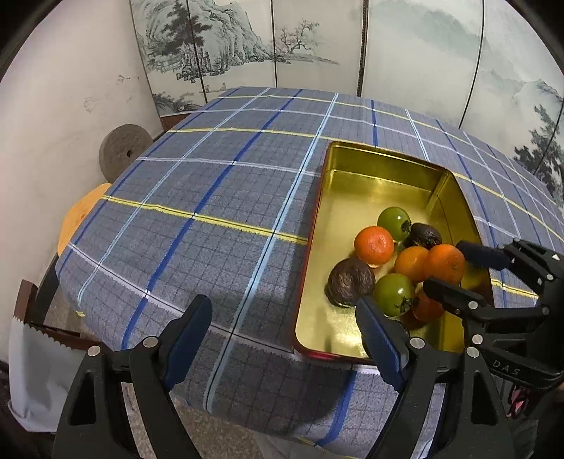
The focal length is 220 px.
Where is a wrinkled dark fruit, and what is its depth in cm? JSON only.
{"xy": [351, 281], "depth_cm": 16.3}
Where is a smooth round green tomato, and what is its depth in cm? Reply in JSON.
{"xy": [394, 219], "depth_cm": 18.9}
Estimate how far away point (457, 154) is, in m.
0.333
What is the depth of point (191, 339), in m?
0.082
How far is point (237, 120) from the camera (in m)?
0.400
